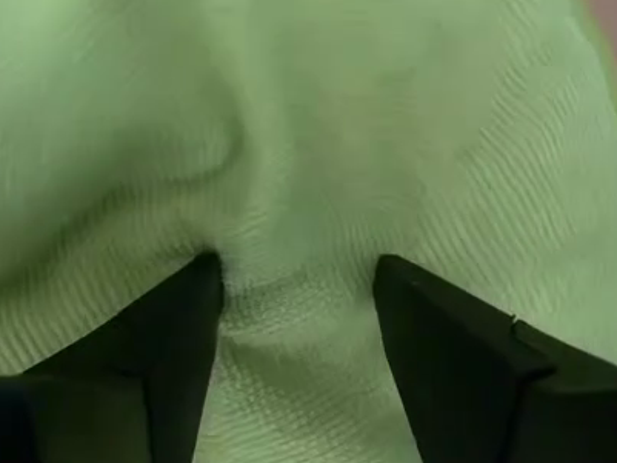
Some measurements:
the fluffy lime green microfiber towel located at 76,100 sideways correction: 0.044 metres to the left
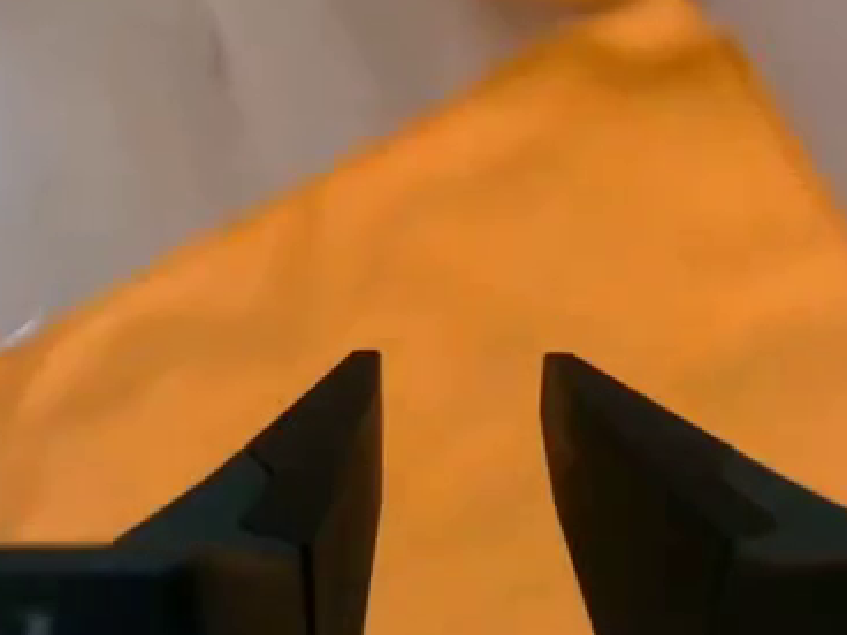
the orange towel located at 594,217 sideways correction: 0.044 metres to the right
